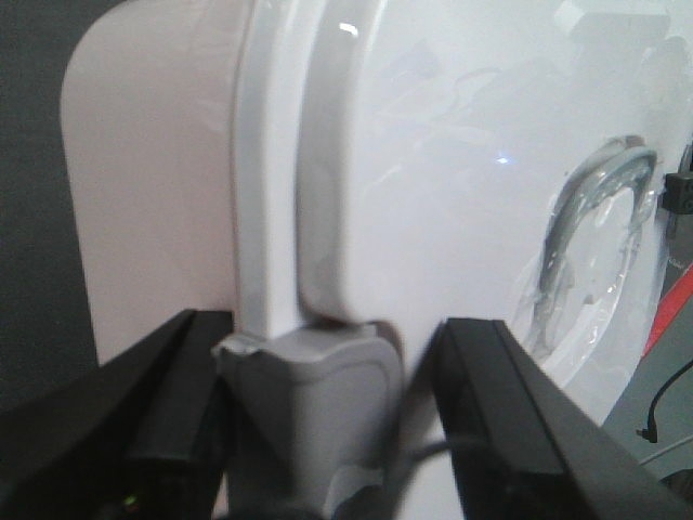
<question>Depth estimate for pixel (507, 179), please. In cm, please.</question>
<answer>12.8</answer>
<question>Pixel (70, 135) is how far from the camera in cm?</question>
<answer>12.0</answer>
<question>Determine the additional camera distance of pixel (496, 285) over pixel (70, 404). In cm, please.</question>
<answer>6.8</answer>
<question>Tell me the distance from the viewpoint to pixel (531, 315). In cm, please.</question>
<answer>17.8</answer>
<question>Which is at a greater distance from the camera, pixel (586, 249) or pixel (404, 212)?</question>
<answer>pixel (586, 249)</answer>
